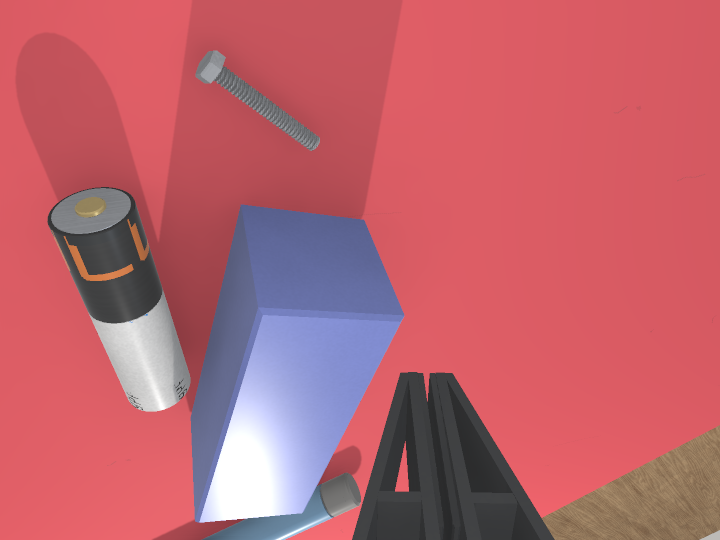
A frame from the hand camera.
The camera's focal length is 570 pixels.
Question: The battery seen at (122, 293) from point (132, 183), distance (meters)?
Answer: 0.026 m

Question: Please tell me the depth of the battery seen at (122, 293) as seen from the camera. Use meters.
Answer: 0.131 m

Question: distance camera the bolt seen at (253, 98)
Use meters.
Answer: 0.121 m

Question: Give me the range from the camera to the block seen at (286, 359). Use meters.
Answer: 0.128 m

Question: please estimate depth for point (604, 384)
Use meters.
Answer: 0.257 m

